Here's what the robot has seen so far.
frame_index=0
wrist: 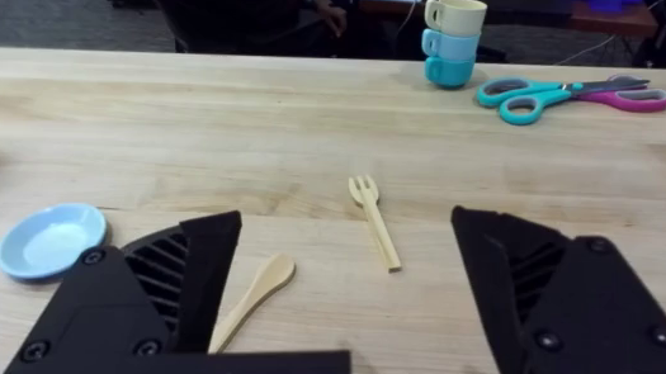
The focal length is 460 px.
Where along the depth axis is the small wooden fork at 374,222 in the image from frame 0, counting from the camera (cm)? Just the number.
39.6
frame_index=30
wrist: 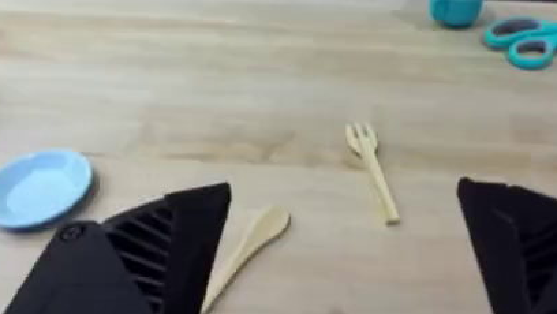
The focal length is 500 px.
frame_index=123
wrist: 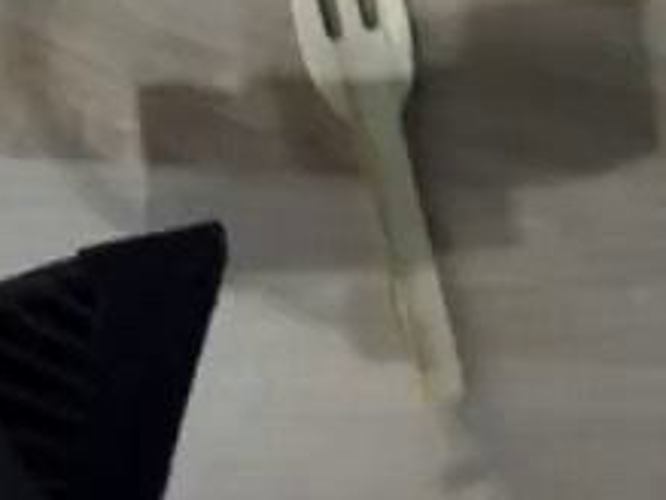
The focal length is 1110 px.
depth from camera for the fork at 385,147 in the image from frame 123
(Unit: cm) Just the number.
26.0
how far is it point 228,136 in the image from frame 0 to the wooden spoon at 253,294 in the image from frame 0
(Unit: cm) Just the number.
21.7
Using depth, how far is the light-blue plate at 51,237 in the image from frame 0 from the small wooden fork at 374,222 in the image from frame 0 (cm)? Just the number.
26.8
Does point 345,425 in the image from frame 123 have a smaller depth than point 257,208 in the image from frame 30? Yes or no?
Yes.
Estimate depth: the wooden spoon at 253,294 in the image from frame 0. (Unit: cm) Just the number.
34.2
